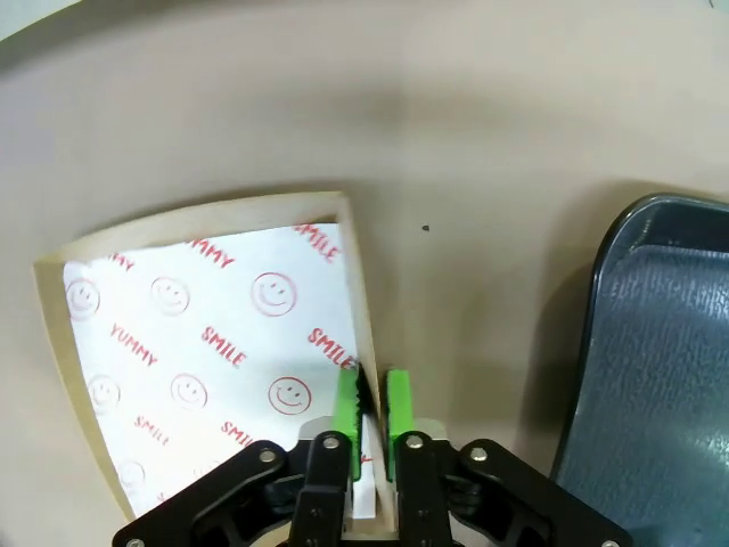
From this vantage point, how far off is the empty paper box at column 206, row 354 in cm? 15.7
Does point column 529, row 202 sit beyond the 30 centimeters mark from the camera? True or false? False.
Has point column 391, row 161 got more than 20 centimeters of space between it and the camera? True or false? False.
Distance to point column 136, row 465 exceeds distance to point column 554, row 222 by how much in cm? 3.4
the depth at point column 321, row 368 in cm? 15.5
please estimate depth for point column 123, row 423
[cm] 17.0
